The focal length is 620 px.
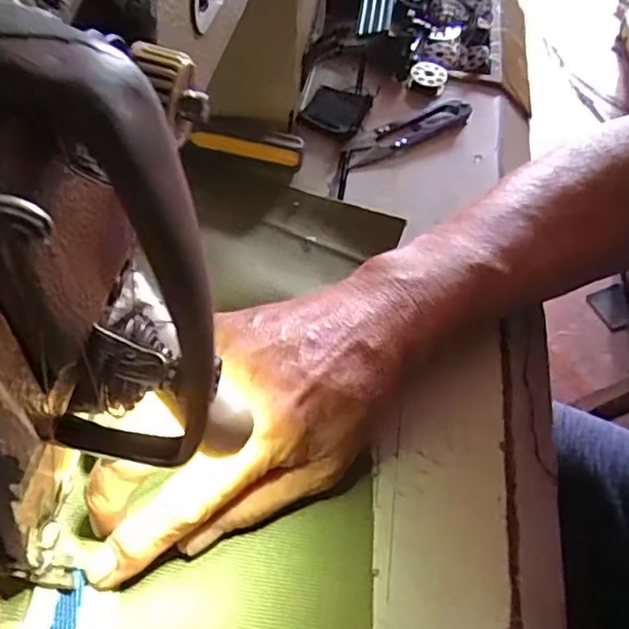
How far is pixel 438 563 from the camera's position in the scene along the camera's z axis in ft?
0.861

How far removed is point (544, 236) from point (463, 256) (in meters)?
0.045

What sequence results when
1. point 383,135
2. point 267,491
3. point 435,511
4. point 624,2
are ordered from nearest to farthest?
1. point 267,491
2. point 435,511
3. point 383,135
4. point 624,2

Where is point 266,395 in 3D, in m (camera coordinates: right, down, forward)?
(-0.017, 0.029, 0.226)

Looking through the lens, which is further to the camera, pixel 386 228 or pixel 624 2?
pixel 624 2

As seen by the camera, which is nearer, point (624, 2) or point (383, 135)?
point (383, 135)

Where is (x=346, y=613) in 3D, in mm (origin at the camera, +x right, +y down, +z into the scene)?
(12, 113, 246)

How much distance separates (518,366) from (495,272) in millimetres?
50

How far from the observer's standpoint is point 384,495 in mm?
273

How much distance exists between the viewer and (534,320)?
0.310m

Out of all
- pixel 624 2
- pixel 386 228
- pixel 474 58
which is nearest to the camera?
pixel 386 228

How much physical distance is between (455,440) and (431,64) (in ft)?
0.877

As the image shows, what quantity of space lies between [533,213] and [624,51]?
76.18 inches

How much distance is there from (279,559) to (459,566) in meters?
0.073

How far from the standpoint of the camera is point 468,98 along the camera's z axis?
0.420 m

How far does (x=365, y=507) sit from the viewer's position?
268 mm

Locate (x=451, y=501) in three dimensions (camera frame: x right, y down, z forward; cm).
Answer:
(5.8, 8.0, 27.8)

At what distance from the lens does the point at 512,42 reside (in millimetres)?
473

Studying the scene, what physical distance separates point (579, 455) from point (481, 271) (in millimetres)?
244

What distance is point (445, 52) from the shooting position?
448 mm

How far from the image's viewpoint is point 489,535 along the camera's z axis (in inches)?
10.67

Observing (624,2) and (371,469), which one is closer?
(371,469)

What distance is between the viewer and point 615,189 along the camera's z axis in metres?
0.316
